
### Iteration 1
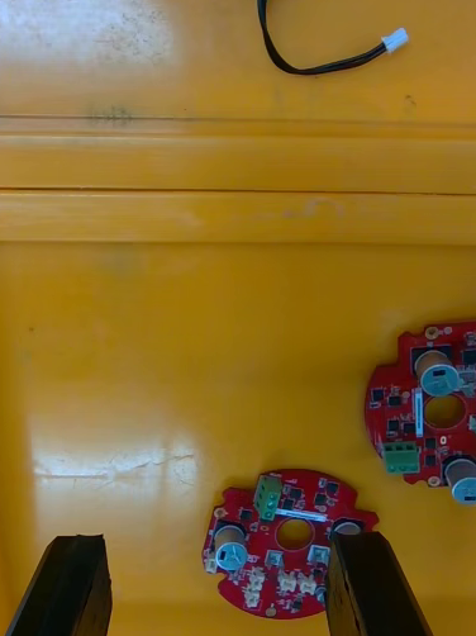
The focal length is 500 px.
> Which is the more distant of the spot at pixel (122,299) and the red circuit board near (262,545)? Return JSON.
{"answer": "red circuit board near (262,545)"}
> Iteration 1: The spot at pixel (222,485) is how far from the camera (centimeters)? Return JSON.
{"answer_cm": 26.4}
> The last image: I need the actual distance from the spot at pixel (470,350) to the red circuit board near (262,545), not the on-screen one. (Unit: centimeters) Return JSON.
{"answer_cm": 14.6}

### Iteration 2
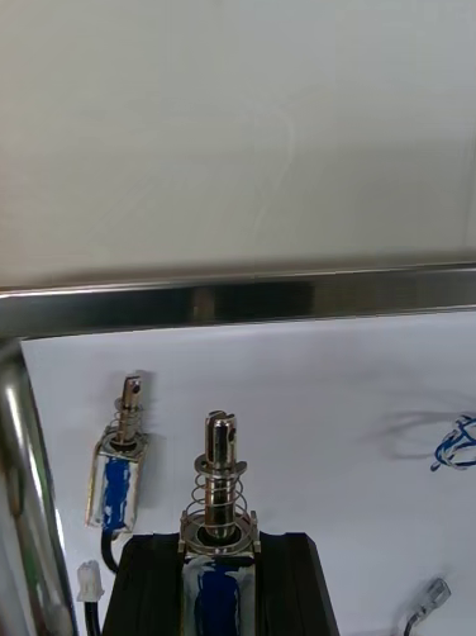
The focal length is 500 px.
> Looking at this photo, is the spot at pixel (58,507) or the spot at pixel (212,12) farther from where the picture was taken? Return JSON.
{"answer": "spot at pixel (58,507)"}
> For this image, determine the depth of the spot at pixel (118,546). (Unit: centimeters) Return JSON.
{"answer_cm": 17.7}
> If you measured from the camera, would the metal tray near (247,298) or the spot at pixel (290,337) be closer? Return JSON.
{"answer": "metal tray near (247,298)"}
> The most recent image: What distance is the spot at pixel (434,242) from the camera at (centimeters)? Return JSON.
{"answer_cm": 15.5}
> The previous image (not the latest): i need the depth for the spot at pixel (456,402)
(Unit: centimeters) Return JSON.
{"answer_cm": 24.3}
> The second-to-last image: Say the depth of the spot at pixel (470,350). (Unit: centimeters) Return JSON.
{"answer_cm": 22.9}
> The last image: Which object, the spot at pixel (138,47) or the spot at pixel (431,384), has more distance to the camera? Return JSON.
{"answer": "spot at pixel (431,384)"}
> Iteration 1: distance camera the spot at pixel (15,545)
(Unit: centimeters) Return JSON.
{"answer_cm": 27.3}
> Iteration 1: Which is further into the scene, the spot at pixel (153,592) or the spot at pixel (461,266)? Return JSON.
{"answer": "spot at pixel (153,592)"}
